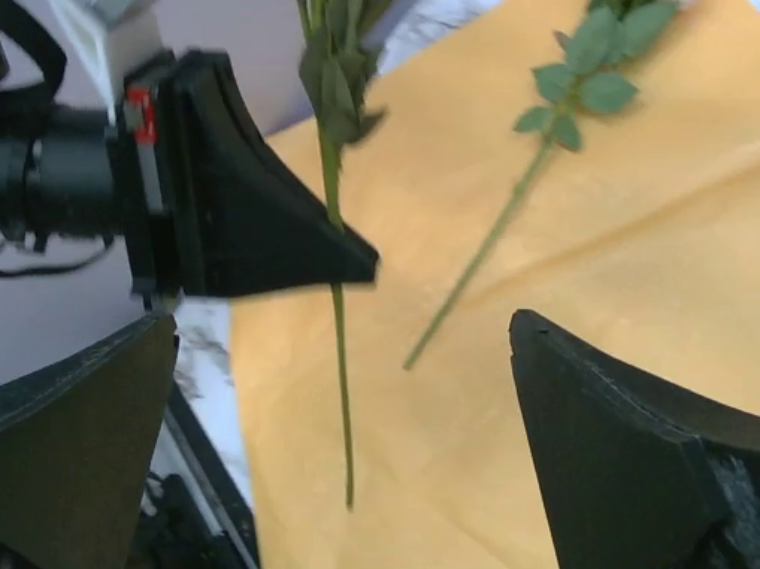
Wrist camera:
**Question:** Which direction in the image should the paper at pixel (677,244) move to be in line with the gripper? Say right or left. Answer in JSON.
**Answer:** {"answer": "left"}

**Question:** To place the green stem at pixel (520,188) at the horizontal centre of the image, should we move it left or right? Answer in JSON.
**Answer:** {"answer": "left"}

